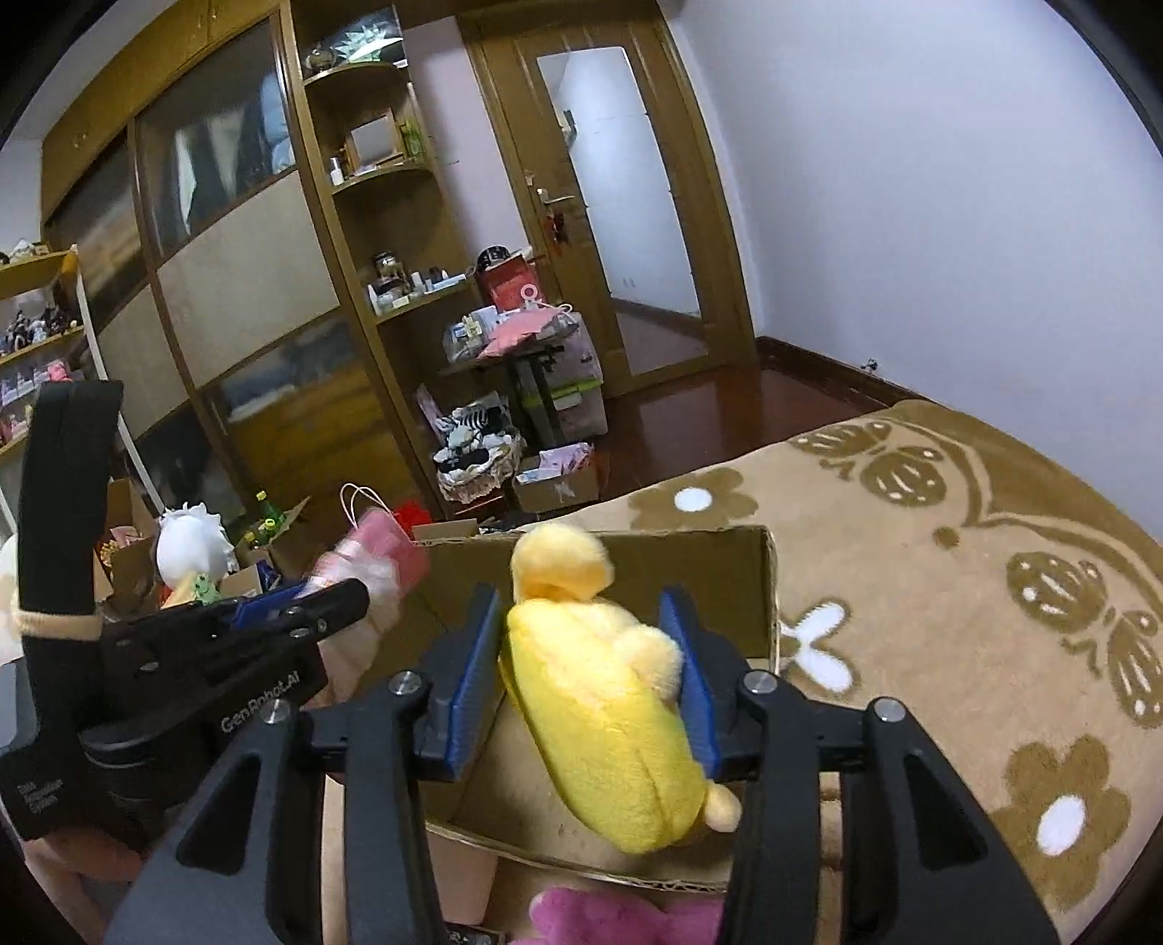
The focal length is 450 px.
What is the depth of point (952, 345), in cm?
91.0
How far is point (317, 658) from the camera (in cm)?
10.9
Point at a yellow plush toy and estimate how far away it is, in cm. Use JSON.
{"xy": [591, 680], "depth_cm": 7.9}
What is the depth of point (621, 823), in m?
0.076
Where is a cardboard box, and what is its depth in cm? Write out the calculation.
Pixel: (567, 490)
Edge pixels: (516, 498), (597, 479)
Size in pixels = √((597 − 516)² + (498 − 479)²) = 83 px
Physical size ≈ 23.6 cm
Distance from the camera = focal length × physical size ÷ size in pixels = 450 × 23.6 ÷ 83 = 128.0 cm
